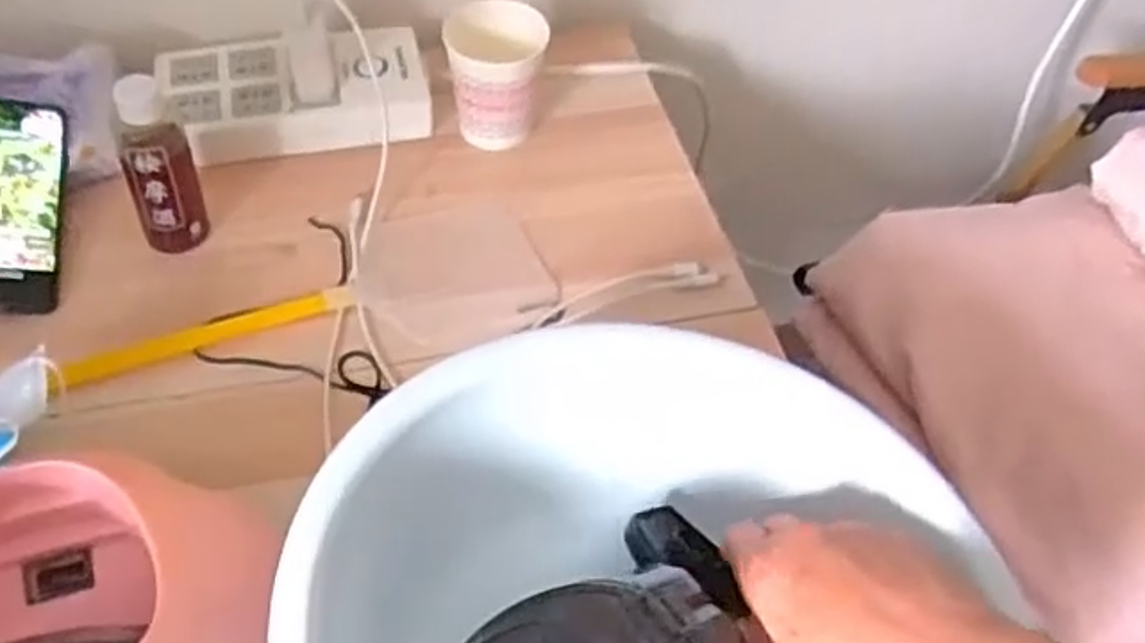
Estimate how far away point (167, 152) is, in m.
0.61
